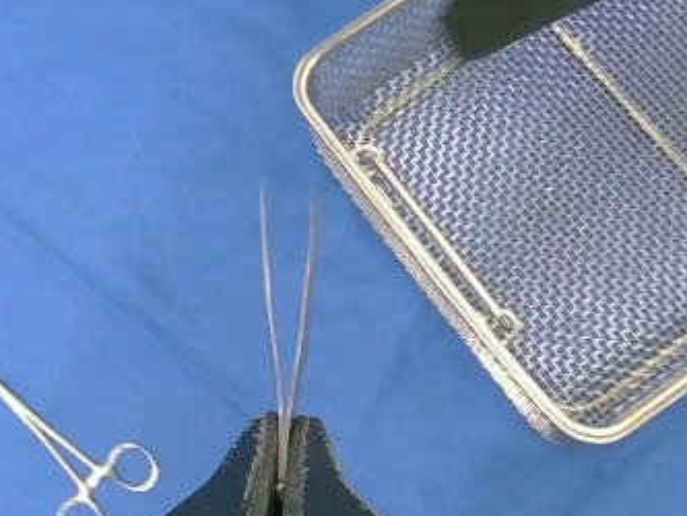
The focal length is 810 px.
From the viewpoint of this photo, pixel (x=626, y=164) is 0.480 m away.
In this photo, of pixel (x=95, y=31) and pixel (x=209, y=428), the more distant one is pixel (x=95, y=31).
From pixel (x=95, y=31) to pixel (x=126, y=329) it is 0.200 m.
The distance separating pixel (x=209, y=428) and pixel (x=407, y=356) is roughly 0.117 m.
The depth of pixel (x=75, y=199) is 0.494 m.
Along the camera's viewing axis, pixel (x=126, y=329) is 0.465 m out.
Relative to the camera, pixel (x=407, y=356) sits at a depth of 0.450 m.
